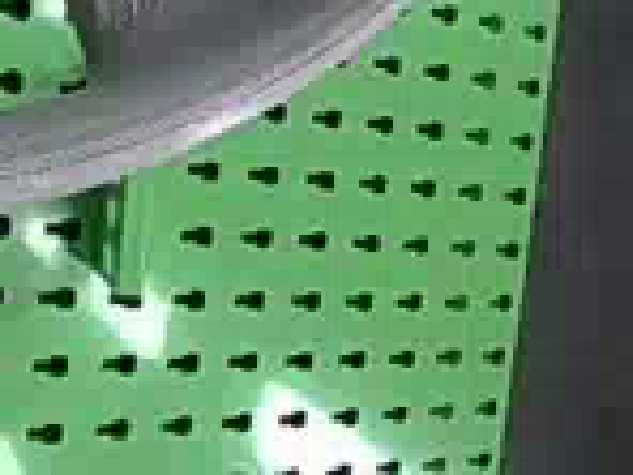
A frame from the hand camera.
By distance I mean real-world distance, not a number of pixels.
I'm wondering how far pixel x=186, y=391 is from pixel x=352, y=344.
146 mm
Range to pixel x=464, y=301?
836 mm
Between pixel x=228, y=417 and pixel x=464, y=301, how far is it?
235 mm
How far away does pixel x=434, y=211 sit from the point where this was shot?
798 mm
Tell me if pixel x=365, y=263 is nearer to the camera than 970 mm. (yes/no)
Yes
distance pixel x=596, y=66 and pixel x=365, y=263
361 mm
